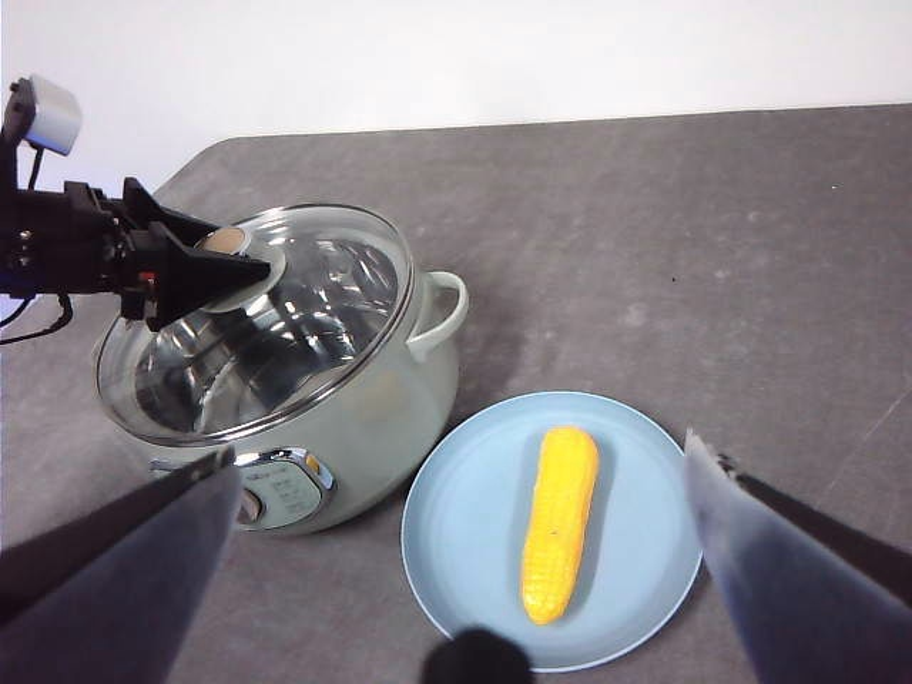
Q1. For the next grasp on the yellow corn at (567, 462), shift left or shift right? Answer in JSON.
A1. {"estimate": "right"}

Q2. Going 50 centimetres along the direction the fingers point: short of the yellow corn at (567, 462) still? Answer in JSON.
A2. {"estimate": false}

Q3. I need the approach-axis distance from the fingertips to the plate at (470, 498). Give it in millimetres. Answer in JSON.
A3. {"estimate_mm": 277}

